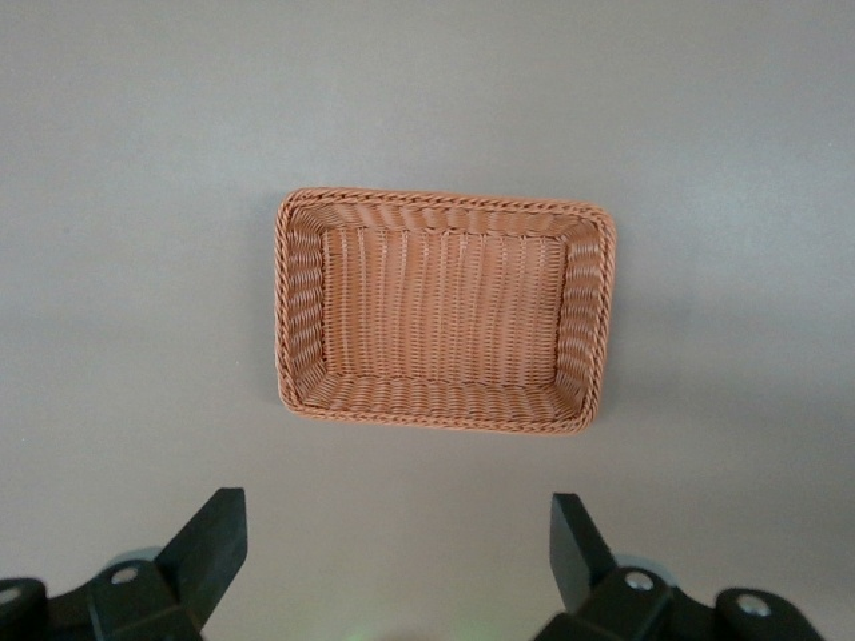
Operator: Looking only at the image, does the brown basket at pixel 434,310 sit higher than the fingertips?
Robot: Yes.
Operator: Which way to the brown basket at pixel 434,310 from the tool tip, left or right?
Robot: Right.
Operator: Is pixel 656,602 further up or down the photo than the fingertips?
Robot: Down.
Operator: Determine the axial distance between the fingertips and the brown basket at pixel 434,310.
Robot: 43.8 centimetres.
